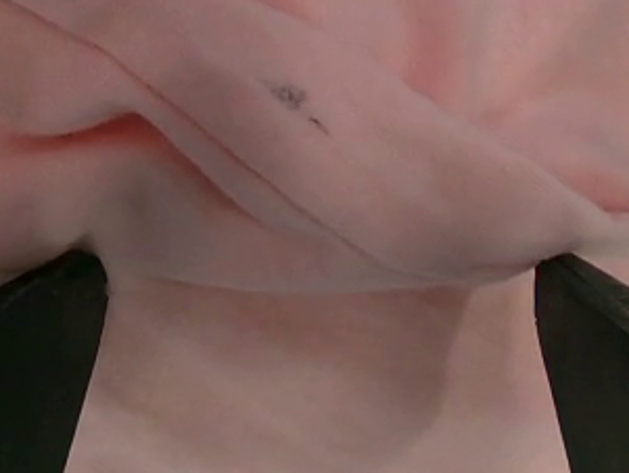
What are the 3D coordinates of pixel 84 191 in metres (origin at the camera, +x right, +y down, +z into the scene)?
(-0.037, -0.007, 0.131)

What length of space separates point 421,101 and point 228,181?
3.5 cm

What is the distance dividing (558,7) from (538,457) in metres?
0.095

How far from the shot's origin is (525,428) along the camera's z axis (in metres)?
0.176

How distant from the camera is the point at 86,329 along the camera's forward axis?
14.9 centimetres

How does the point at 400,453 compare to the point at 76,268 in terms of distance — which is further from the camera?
the point at 400,453

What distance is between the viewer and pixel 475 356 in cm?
16.8

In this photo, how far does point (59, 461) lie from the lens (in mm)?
139

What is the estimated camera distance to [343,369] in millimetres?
165

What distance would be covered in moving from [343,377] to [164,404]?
0.035 metres

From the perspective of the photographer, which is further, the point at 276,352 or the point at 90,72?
the point at 276,352

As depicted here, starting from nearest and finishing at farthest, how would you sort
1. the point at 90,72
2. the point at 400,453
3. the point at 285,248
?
the point at 90,72 → the point at 285,248 → the point at 400,453

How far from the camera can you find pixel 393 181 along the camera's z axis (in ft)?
0.461

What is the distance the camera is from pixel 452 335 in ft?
0.542

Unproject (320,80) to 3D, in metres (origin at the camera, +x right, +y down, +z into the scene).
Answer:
(0.001, -0.025, 0.131)

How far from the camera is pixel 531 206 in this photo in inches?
5.83

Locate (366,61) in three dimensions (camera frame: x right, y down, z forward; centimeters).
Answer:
(0.9, -2.9, 13.3)

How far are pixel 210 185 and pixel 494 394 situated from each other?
0.077 meters

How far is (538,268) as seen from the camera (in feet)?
0.478

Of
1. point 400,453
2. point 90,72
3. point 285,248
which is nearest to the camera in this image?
point 90,72

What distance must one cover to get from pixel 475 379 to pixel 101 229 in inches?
3.23

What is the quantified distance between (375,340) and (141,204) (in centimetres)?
5.6
